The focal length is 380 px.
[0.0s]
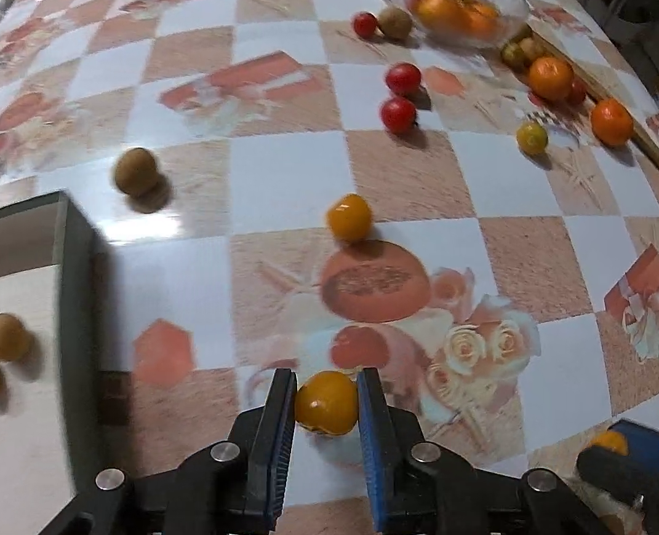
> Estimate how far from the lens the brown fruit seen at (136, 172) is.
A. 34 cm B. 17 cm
B
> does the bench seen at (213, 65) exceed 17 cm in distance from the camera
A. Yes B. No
A
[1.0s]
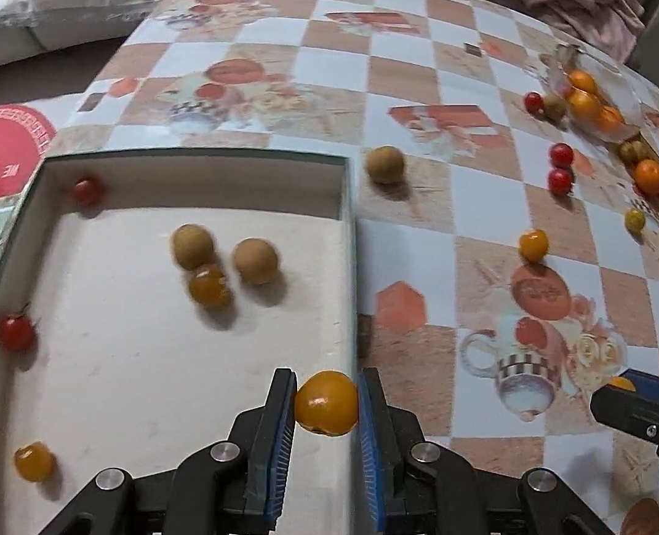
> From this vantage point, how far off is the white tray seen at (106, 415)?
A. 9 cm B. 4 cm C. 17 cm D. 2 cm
C
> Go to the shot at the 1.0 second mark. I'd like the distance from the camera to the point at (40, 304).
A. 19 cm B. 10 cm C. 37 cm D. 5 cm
A
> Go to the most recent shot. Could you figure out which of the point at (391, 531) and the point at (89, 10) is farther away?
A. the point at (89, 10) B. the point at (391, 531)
A
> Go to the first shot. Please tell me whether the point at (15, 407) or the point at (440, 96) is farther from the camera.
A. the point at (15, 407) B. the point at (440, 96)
B
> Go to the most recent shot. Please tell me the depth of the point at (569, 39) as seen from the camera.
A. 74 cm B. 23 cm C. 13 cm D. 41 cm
D
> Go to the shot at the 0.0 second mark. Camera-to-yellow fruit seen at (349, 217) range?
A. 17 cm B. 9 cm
A
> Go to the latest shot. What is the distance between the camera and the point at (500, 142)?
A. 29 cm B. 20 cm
A
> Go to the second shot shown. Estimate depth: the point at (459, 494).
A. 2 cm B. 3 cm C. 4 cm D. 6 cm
D
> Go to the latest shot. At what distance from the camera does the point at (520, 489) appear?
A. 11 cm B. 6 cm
B
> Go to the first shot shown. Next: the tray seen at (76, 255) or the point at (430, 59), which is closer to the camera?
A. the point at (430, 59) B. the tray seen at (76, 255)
B
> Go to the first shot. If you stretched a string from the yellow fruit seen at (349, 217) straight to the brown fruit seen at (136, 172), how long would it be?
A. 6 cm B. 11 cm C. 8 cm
B
